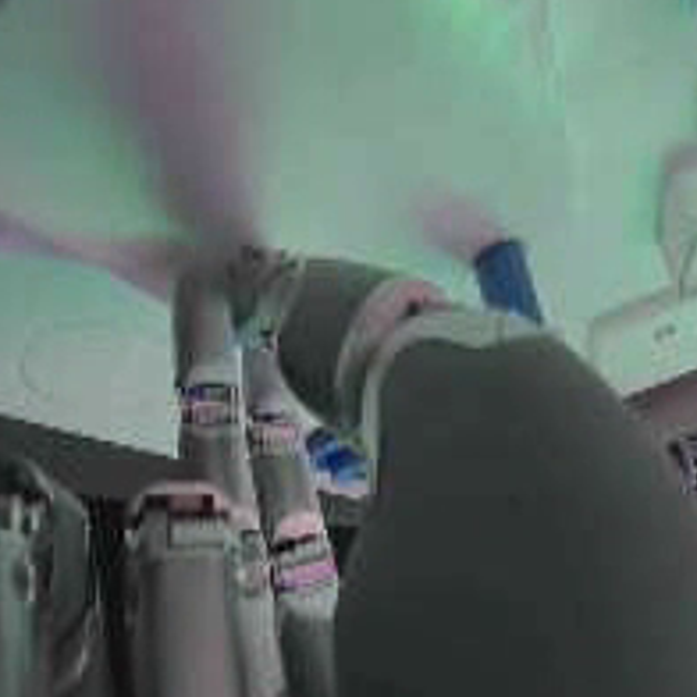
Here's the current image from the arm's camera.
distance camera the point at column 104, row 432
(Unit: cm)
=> 21.5 centimetres
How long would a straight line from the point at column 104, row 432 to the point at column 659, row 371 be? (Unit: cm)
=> 34.7 centimetres
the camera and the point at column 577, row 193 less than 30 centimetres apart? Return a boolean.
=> true
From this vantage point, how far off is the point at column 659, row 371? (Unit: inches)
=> 11.6 inches
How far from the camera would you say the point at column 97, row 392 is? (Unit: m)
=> 0.186 metres
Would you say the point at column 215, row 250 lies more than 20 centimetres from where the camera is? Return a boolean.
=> false
